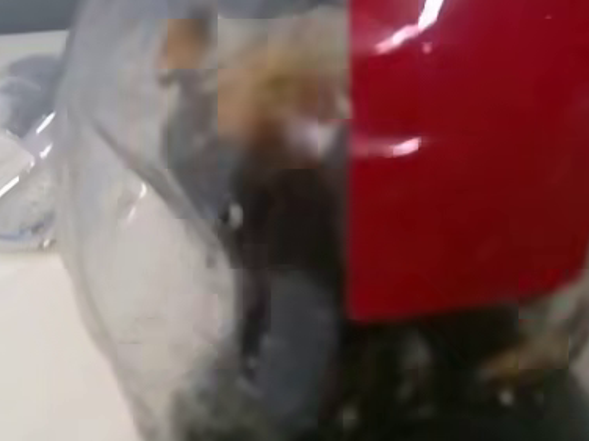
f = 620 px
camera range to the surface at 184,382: 4.0 inches
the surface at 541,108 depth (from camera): 3.3 inches
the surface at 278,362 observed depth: 3.6 inches
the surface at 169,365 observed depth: 4.1 inches
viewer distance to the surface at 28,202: 10.4 inches
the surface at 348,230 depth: 3.5 inches
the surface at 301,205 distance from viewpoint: 3.7 inches
